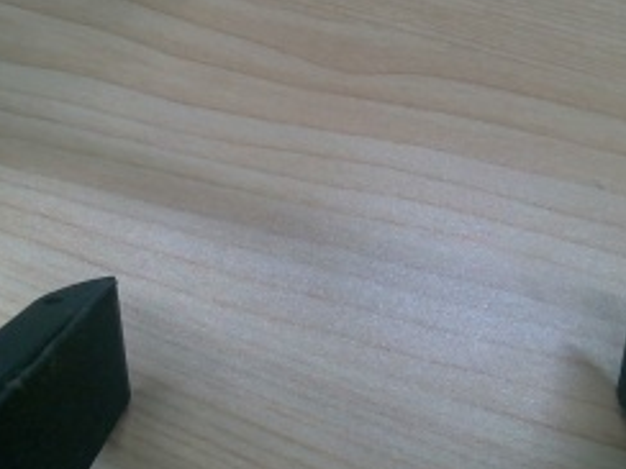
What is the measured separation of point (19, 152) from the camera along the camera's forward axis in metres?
0.10

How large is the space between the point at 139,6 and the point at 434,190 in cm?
7.5

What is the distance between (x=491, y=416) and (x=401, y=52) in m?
0.07

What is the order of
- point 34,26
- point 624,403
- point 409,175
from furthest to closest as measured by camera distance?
1. point 34,26
2. point 409,175
3. point 624,403

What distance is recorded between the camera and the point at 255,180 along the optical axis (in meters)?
0.10

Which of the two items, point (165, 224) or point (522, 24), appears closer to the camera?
point (165, 224)

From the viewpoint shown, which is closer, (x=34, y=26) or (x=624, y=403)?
(x=624, y=403)

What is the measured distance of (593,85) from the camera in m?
0.11

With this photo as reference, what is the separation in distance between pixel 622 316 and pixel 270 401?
55mm

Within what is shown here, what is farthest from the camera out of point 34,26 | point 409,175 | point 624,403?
point 34,26

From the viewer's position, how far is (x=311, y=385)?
7.9cm

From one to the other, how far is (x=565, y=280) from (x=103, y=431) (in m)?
0.07

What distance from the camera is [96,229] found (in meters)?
0.09

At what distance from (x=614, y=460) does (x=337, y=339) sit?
0.04m

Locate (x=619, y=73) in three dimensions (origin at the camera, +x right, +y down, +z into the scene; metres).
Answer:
(0.060, -0.031, 0.109)

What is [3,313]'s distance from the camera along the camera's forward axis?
8.6 centimetres

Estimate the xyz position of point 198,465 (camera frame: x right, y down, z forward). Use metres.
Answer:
(-0.015, 0.031, 0.074)

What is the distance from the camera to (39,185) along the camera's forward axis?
0.321 ft

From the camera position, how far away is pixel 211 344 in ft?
0.27

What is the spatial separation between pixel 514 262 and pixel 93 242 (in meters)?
0.07

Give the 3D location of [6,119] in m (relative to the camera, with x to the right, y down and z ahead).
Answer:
(-0.057, -0.022, 0.106)

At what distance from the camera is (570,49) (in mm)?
113

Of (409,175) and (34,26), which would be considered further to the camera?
(34,26)
